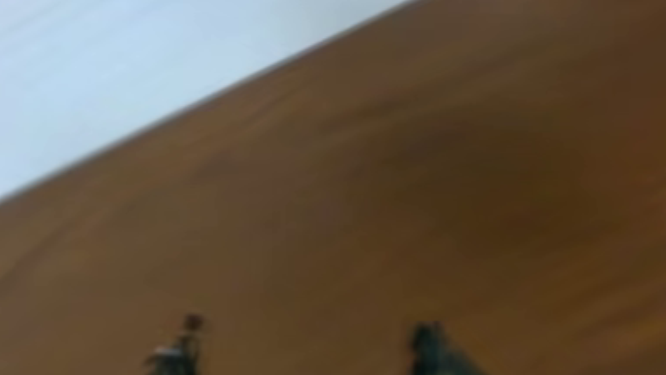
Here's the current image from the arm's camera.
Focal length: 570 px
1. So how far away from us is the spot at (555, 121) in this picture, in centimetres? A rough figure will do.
45 cm
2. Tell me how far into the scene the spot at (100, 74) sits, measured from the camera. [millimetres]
467 mm
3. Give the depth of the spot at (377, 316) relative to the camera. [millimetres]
406 mm
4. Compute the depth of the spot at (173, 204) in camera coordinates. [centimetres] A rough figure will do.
49 cm
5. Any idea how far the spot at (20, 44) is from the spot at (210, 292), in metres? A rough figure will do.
0.24 m
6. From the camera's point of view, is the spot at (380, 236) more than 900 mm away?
no
